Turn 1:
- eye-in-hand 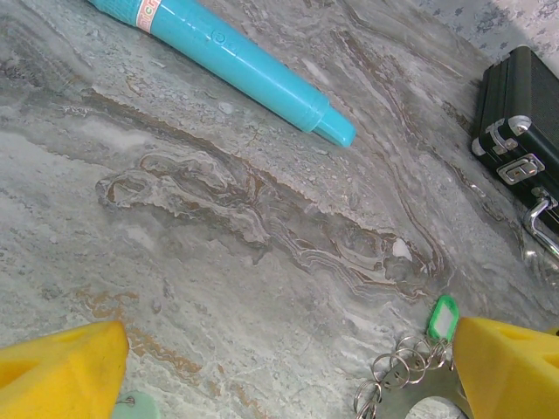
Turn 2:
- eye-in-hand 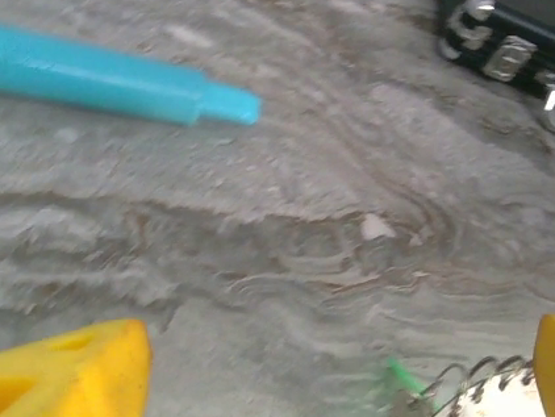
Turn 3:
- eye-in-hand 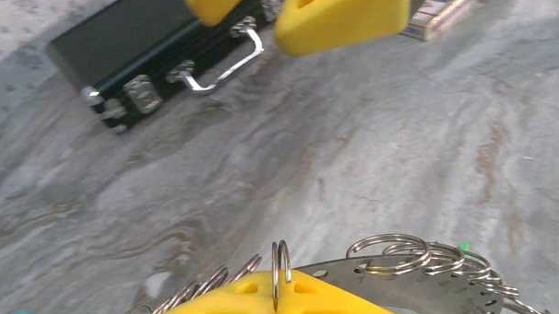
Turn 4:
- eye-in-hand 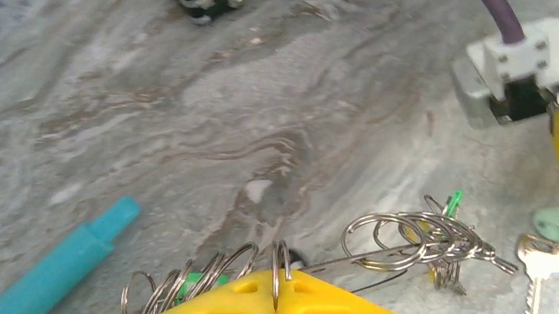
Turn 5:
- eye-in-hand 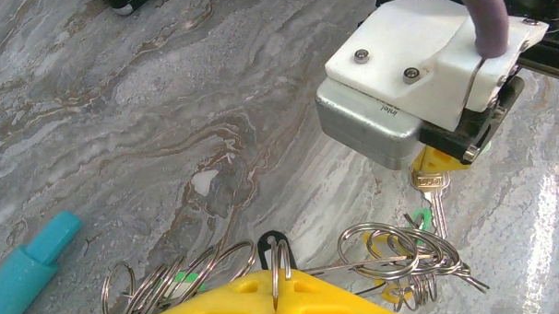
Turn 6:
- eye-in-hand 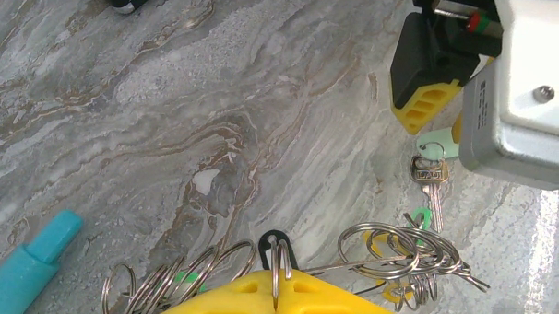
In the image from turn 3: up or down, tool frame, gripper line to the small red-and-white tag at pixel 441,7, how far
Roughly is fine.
up by 51 millimeters
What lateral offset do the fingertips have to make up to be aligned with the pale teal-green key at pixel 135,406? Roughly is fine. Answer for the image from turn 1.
left by 70 millimeters
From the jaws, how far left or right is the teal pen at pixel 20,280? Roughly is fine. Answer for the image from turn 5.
left by 171 millimeters
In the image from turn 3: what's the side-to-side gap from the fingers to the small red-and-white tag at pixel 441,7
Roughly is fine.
right by 172 millimeters
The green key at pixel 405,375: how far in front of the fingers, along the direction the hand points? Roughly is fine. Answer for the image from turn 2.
118 millimeters
